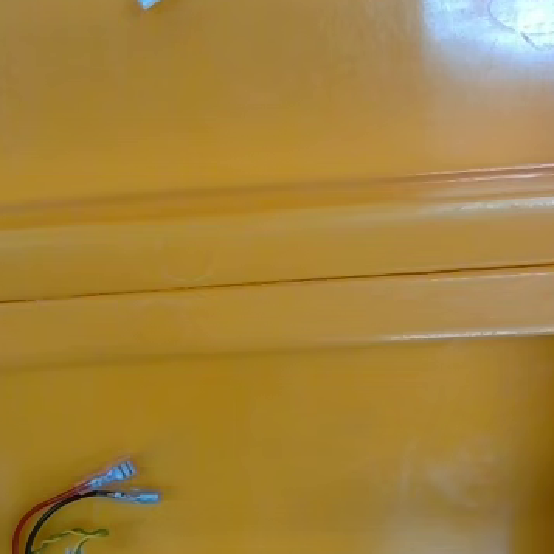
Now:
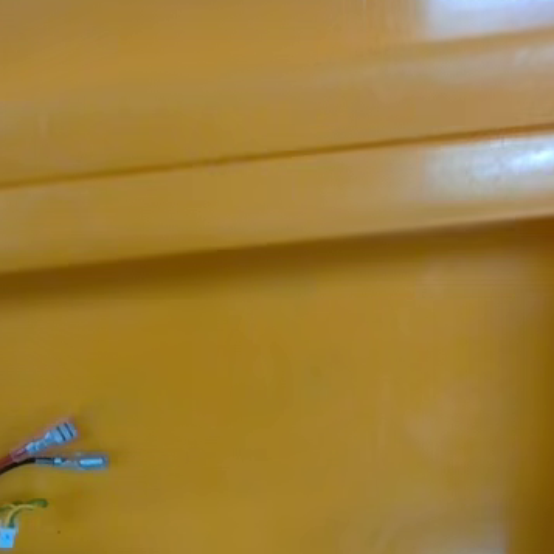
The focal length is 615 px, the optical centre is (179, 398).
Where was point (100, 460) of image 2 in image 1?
[154, 495]
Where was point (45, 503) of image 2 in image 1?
[106, 533]
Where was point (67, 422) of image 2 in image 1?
[127, 461]
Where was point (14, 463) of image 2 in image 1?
[78, 495]
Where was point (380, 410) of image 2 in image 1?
[406, 458]
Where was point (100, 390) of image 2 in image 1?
[158, 433]
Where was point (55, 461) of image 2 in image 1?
[115, 495]
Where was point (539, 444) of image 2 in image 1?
[544, 492]
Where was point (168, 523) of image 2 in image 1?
[211, 551]
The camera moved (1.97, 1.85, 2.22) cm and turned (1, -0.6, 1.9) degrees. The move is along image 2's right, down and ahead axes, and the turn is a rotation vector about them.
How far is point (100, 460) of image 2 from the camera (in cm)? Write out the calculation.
Same point in image 1: (154, 495)
Lens distortion: small
Corrected for the turn = (154, 495) rotated by (-1, 0.6, -1.9) degrees = (164, 507)
Parallax in x = 164 - 100 = 64 px
Pixels from centre = 164 - 179 = -15 px
Depth = (focal length × move right - pixels from centre × move ahead) / parallax = (615 × 1.97 - (-15) × 2.22) / 64 = (1211.55 - (-33.3)) / 64 = 1244.85 / 64 = 19.5 cm
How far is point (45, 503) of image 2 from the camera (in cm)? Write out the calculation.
Same point in image 1: (106, 533)
Lens distortion: small
Corrected for the turn = (106, 533) rotated by (-1, 0.6, -1.9) degrees = (117, 546)
Parallax in x = 117 - 45 = 72 px
Pixels from centre = 117 - 179 = -62 px
Depth = (focal length × move right - pixels from centre × move ahead) / parallax = (615 × 1.97 - (-62) × 2.22) / 72 = (1211.55 - (-137.64)) / 72 = 1349.19 / 72 = 18.7 cm
